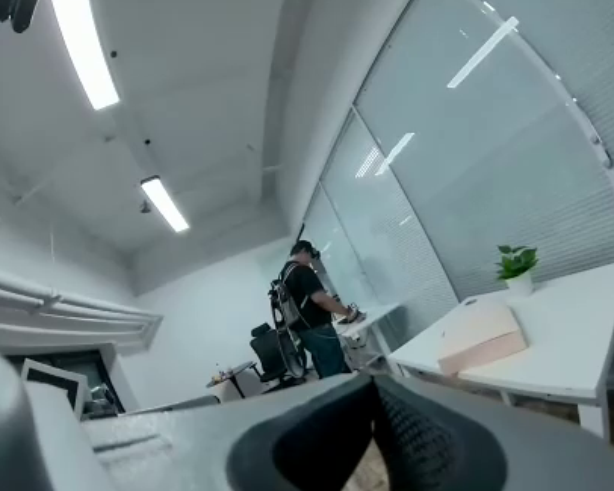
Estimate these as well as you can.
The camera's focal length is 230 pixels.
Prompt: Pick the nearer of the point at x=263, y=247 and the point at x=312, y=129.
Response: Of the point at x=312, y=129 and the point at x=263, y=247, the one nearer the lens is the point at x=312, y=129.

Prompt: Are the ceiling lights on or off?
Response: The ceiling lights are on.

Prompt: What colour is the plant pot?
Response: White.

Prompt: Looking at this photo, is the point at x=269, y=154 or the thick beige folder at x=481, y=337 farther from where the picture was taken?
Response: Measured from the camera, the farther of the point at x=269, y=154 and the thick beige folder at x=481, y=337 is the point at x=269, y=154.

Prompt: What's the range from the camera to the point at x=189, y=228, in metres?
Response: From the lens, the point at x=189, y=228 is about 4.54 m away.

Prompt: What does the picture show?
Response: A tilted wide-angle view of an office where a person in a dark shirt and cap, wearing a backpack, stands at a white table, with a potted plant and a beige folder-like object on a nearer white table and gripper fingers in the foreground.

